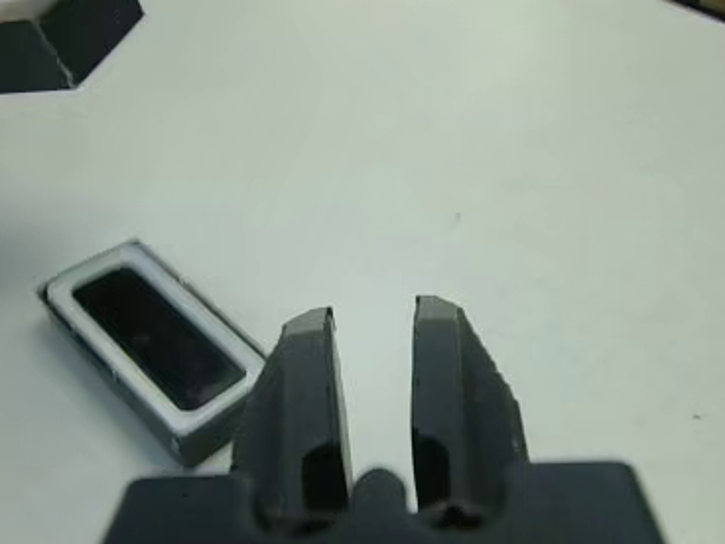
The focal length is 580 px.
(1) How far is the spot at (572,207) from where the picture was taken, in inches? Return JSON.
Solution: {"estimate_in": 13.5}
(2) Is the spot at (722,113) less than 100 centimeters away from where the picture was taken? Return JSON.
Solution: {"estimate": true}
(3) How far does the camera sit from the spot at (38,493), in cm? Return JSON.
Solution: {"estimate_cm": 21.5}
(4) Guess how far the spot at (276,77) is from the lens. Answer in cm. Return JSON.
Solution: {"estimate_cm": 44.5}
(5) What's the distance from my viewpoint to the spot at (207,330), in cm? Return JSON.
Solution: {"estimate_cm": 24.4}
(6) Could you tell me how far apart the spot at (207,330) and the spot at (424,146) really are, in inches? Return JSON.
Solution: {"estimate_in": 8.1}
